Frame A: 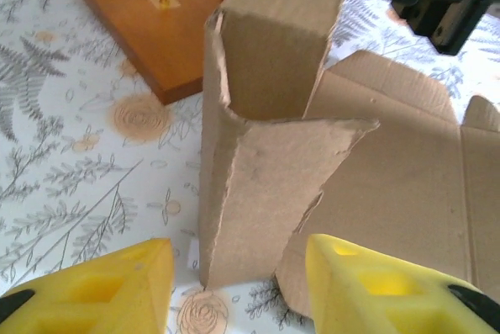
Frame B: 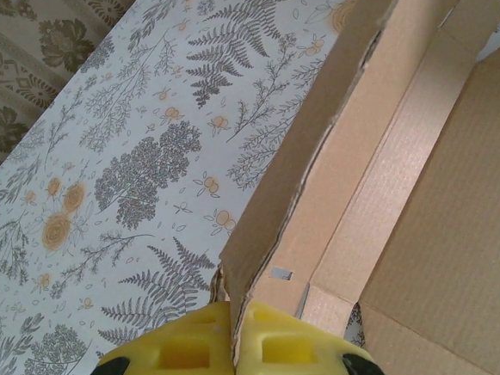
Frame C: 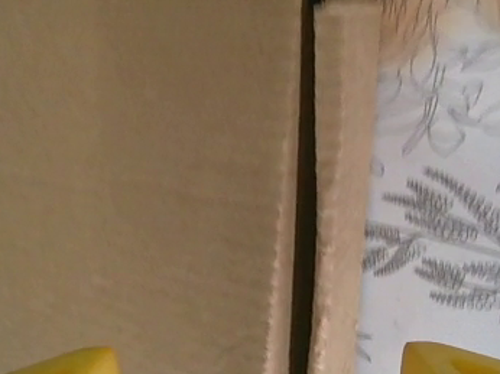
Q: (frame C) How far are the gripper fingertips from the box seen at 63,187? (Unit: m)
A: 0.078
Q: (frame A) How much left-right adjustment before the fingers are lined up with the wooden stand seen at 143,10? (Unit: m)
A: 0.086 left
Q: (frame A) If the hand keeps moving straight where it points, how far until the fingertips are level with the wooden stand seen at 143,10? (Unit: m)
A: 0.250
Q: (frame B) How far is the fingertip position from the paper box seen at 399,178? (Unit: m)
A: 0.166
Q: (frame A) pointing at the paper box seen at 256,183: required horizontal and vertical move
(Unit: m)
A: 0.006 right, then 0.010 up
